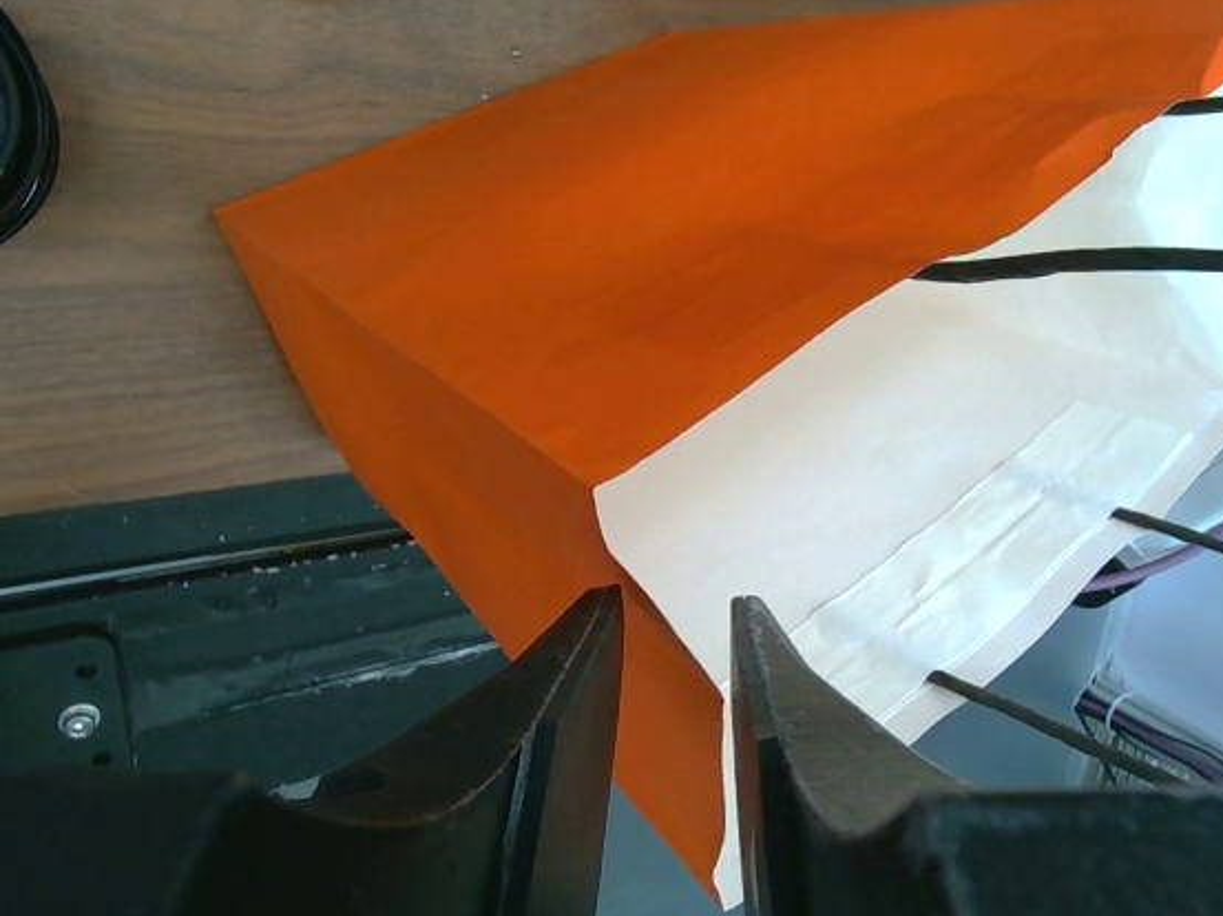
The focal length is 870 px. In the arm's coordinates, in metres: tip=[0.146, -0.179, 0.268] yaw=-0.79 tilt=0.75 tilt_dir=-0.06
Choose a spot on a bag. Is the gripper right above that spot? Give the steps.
Bag: pixel (602, 324)
Going straight down, the gripper lands at: (674, 607)
Error right in the image ≈ 0.010 m (measured parallel to the ground, though from here the point appears left of the landing spot)
Error up in the image ≈ 0.040 m
Image right, in the arm's axes = (cos(yaw), sin(yaw)) = (cos(-0.79), sin(-0.79)) = (0.704, -0.710)
Image up, in the arm's axes = (-sin(yaw), cos(yaw)) = (0.710, 0.704)
Move = error right × image right + error up × image up = 0.010 × (0.704, -0.710) + 0.040 × (0.710, 0.704) = (0.035, 0.021) m
New position = tip + move = (0.146, -0.179) + (0.035, 0.021) = (0.181, -0.158) m
Length of the move = √(0.035² + 0.021²) = 0.041 m
Lined up (within 0.02 m)? 0.041 ≥ 0.02, so no
